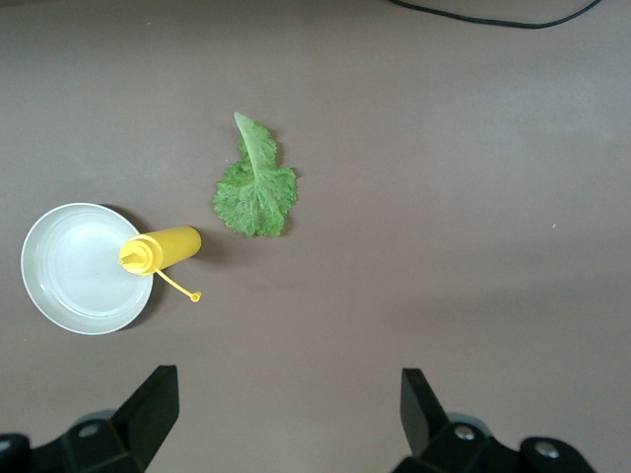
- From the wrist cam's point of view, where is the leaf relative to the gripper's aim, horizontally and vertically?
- Adjust 2.9 inches to the left and 2.9 inches up.
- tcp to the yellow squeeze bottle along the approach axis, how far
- 10.2 inches or so.
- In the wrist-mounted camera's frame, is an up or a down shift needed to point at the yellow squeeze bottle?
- Up in the wrist-cam view.
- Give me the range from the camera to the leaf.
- I'd say 21.3 inches.
